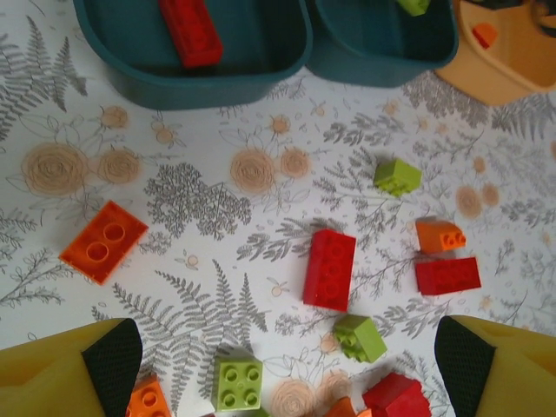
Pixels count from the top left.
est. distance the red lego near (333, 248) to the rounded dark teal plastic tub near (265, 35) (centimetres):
20.6
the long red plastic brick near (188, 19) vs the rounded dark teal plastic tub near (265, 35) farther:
rounded dark teal plastic tub
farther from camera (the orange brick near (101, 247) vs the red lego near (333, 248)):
red lego
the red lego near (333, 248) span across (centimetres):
3.6
